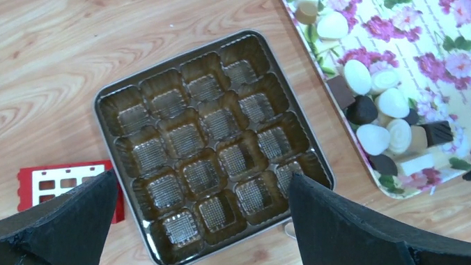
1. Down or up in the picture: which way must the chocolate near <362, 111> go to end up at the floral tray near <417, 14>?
up
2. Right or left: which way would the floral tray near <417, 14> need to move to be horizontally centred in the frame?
left
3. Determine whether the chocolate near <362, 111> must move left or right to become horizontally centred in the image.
left
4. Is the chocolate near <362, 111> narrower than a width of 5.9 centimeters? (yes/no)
yes
